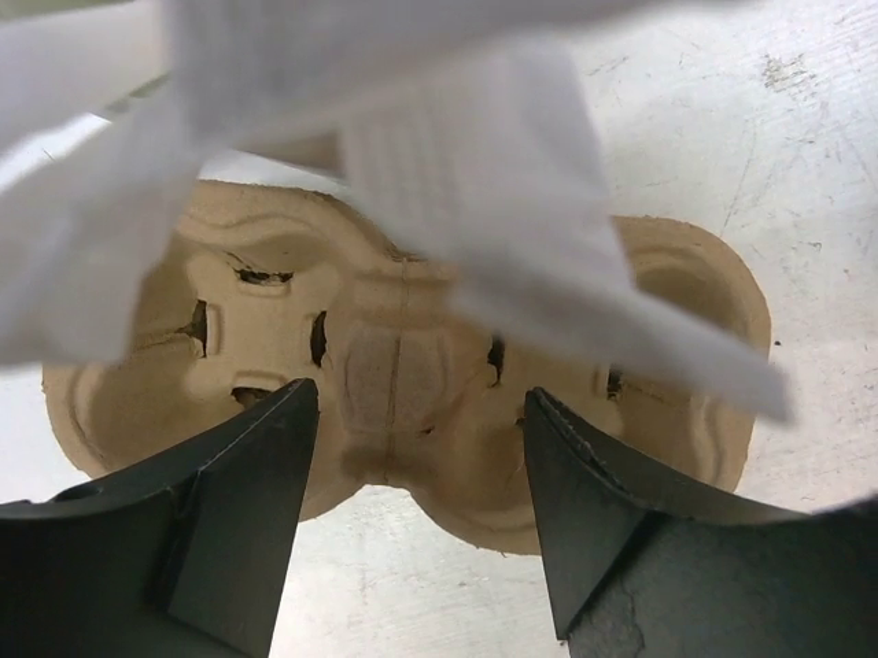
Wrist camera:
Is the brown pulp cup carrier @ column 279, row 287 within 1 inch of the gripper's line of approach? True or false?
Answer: False
